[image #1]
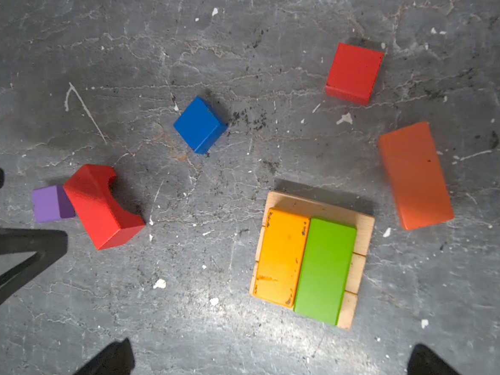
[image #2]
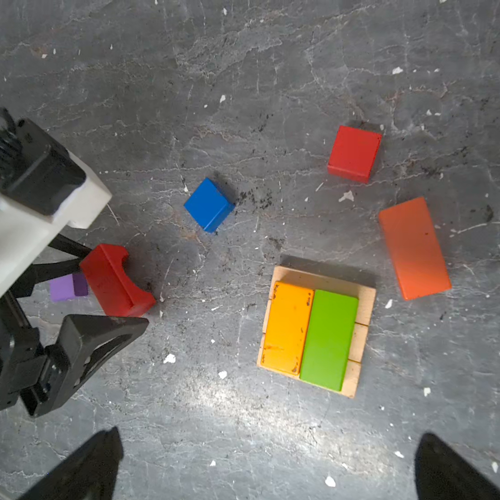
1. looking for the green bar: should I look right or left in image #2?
right
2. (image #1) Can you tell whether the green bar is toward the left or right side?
right
